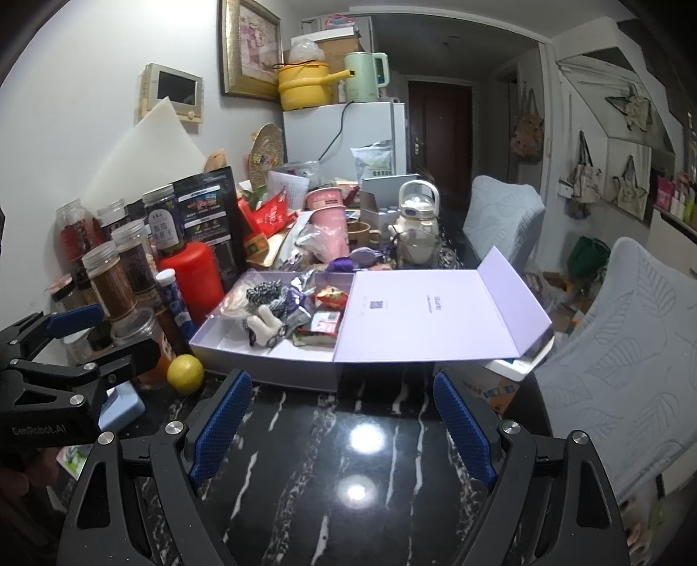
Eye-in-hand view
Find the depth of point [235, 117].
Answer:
Close to 742 millimeters.
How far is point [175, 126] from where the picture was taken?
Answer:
I'd say 471 millimeters.
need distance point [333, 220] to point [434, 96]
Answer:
Close to 3678 millimeters.
